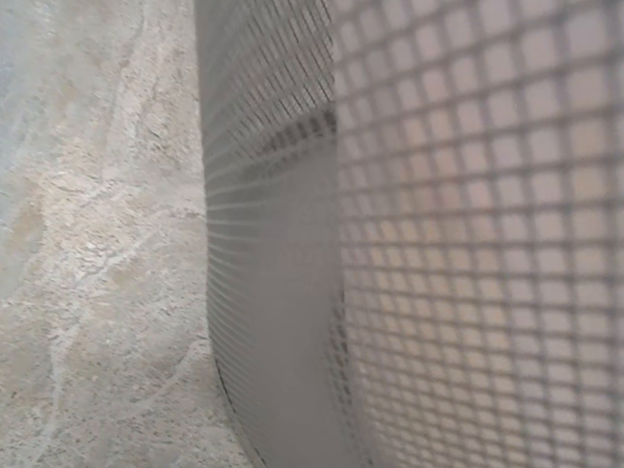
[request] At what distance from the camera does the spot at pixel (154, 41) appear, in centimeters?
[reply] 30.7 centimeters.
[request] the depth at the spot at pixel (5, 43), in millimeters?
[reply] 289 millimeters.
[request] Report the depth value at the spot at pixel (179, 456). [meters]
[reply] 0.208 meters.
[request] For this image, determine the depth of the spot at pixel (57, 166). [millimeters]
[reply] 259 millimeters.
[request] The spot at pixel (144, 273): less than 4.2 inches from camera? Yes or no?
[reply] No.
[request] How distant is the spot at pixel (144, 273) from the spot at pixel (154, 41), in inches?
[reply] 5.0 inches.
